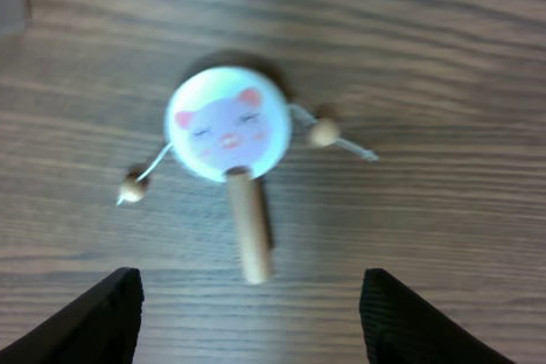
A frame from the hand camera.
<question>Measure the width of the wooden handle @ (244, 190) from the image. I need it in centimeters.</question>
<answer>1.3</answer>
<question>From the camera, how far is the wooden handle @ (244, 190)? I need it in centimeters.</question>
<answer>16.4</answer>
